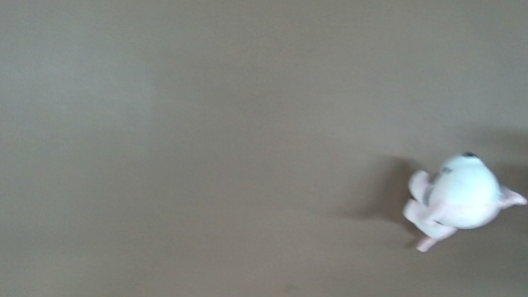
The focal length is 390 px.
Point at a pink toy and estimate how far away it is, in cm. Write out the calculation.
Pixel: (465, 199)
Edges: (444, 163), (473, 227)
Apparent size = sqrt((473 - 444)^2 + (227 - 163)^2) = 70 px
True size: about 10.4 cm
Distance = focal length * true size / apparent size = 390 * 10.4 / 70 = 57.9 cm
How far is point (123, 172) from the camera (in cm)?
65.4
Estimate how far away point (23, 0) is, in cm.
60.1
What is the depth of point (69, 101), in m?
0.63
